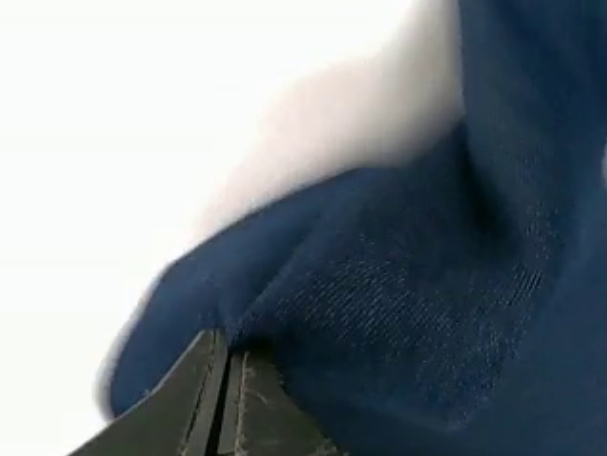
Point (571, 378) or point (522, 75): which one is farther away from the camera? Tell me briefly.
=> Looks like point (571, 378).
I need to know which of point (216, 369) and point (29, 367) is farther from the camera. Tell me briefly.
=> Point (29, 367) is the farther one.
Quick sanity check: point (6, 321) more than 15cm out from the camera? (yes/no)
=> yes
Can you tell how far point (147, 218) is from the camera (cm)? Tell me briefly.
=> 28.2cm.
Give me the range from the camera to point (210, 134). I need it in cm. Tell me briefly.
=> 27.1cm.
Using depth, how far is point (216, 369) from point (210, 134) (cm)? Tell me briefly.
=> About 16.2cm.
